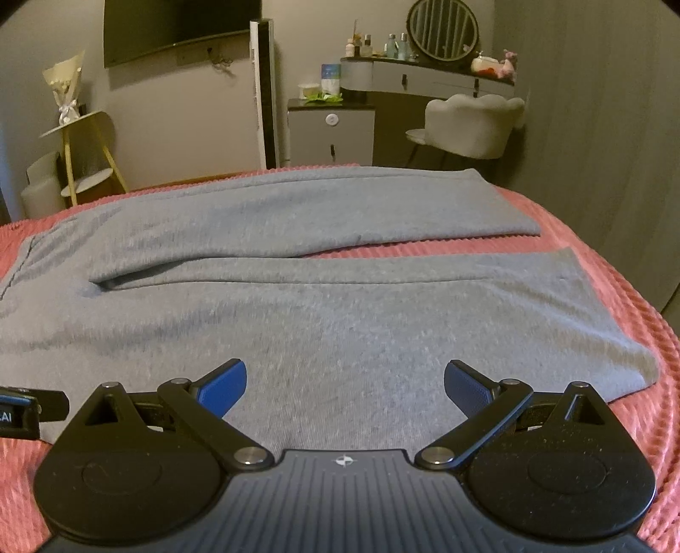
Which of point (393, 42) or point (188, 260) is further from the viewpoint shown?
point (393, 42)

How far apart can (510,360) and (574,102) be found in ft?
4.029

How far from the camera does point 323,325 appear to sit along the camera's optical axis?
0.291 m

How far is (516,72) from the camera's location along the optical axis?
1113 millimetres

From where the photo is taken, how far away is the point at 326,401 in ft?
0.765

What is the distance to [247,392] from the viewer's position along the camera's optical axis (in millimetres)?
240

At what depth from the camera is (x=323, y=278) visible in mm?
344

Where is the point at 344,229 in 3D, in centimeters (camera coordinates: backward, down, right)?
(-41.6, -8.2, 0.5)

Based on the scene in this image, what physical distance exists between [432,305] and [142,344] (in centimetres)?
29.5

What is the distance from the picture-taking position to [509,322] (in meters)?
0.294

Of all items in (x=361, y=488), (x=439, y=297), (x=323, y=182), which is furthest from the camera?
(x=323, y=182)

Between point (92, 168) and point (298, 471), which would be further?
point (92, 168)

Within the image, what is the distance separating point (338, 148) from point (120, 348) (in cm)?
128.2

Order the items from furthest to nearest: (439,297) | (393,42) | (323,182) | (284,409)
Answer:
(393,42) > (323,182) > (439,297) > (284,409)

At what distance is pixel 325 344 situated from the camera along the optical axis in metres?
0.274

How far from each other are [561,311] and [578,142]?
1034mm

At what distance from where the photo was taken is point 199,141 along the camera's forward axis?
61.37 inches

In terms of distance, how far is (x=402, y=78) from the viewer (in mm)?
1144

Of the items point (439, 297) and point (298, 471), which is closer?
point (298, 471)

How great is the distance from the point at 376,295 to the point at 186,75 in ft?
5.897

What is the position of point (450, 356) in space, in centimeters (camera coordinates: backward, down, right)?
(-26.7, 5.8, 9.7)

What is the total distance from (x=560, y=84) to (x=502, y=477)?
1.477m

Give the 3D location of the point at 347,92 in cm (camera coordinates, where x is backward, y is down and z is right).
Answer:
(-133.1, -96.7, 2.7)
